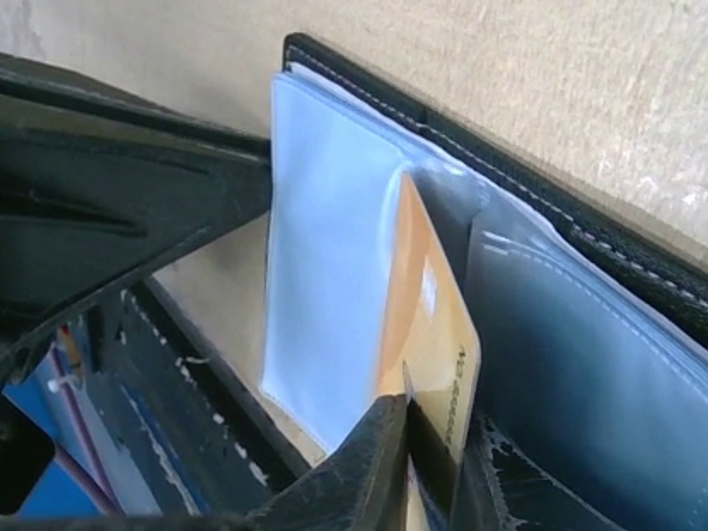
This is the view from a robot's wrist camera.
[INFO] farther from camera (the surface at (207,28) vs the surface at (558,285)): surface at (207,28)
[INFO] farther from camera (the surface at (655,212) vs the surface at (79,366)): surface at (79,366)
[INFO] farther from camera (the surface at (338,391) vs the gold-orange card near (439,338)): surface at (338,391)
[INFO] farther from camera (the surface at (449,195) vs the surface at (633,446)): surface at (449,195)
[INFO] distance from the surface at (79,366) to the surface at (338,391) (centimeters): 35.1
